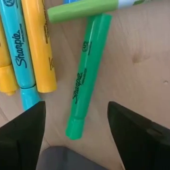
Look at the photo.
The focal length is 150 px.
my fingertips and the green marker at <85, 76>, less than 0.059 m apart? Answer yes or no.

Yes

